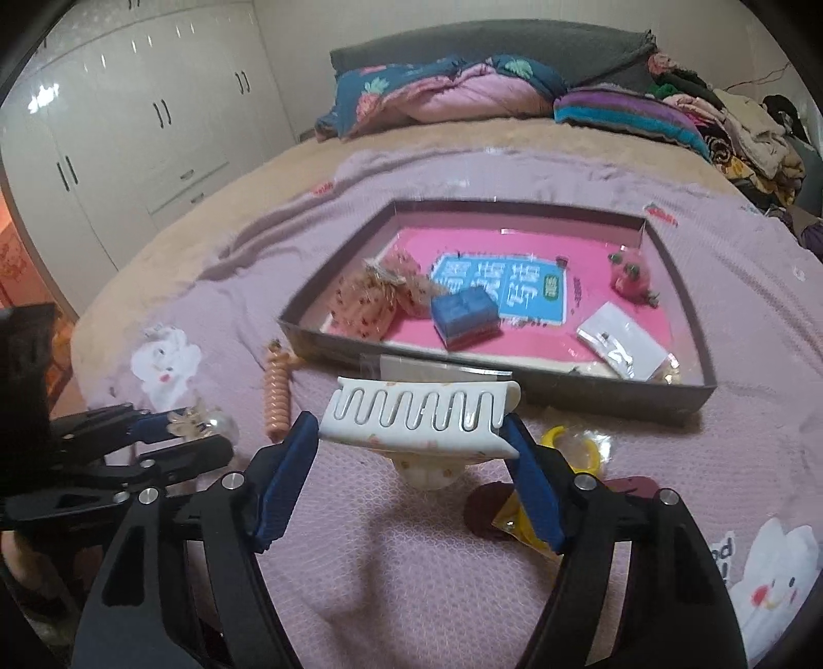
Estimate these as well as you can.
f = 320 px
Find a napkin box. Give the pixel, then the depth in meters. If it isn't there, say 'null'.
null
Point to the open box, then give the depth in meters. If it isn't there, say 'null'.
(549, 388), 0.162 m
